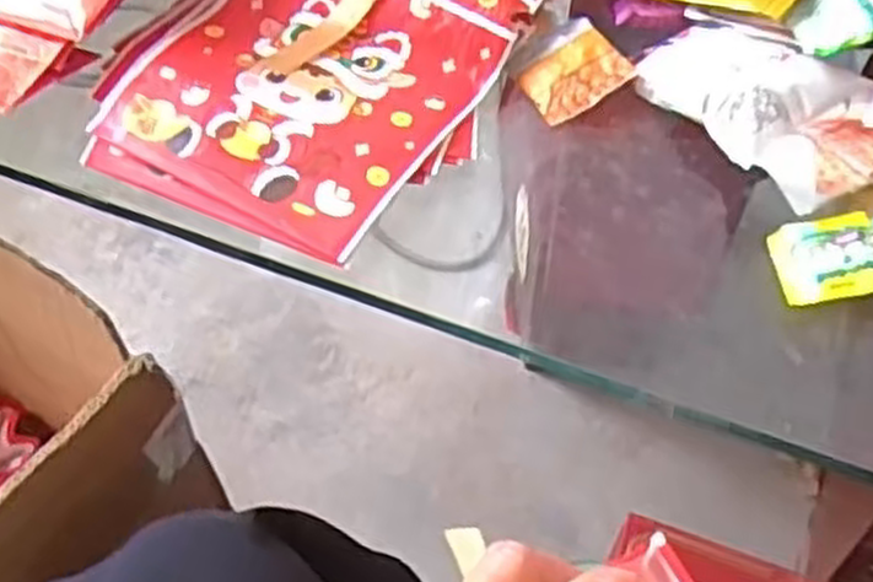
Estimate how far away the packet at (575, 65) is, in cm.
49.0
